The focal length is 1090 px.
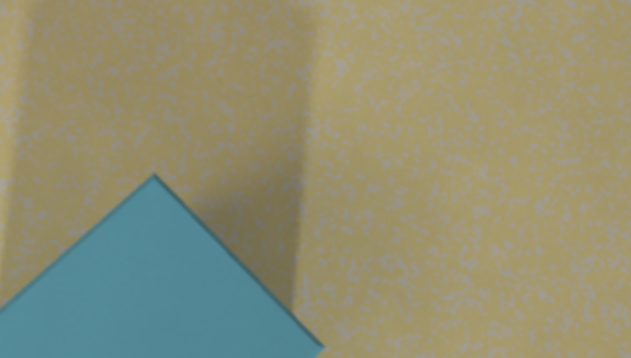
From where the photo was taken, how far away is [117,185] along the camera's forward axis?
0.239 meters

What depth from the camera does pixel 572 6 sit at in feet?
0.899

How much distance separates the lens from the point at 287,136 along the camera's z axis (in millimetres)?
250

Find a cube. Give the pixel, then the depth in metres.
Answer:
[145, 350], 0.186 metres

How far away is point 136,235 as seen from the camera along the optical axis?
7.54 inches
